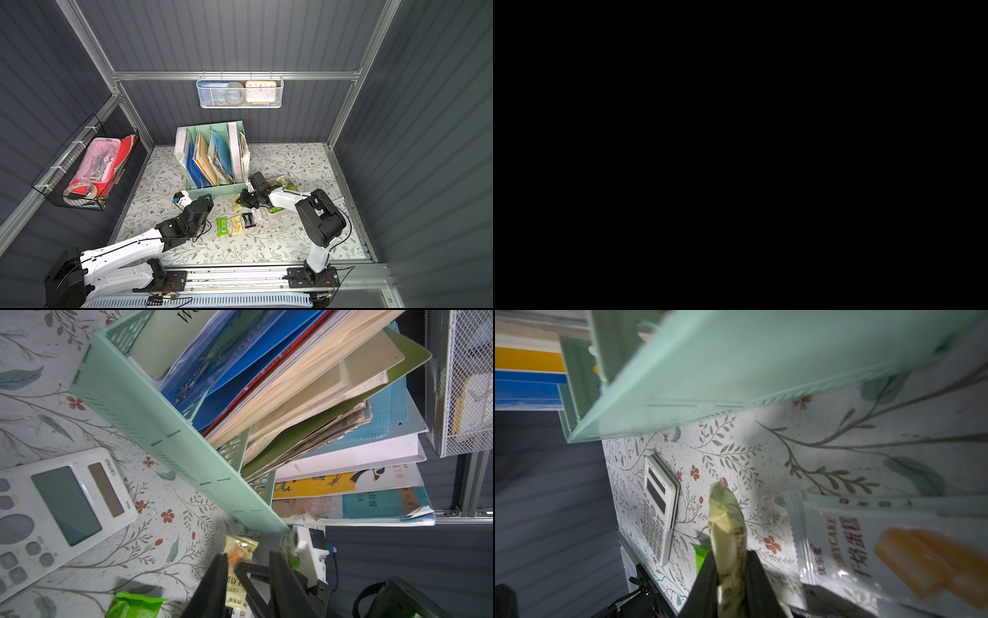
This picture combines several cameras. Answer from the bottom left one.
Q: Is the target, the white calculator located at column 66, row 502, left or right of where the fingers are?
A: left
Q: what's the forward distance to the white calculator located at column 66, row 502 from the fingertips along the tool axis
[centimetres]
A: 5.2
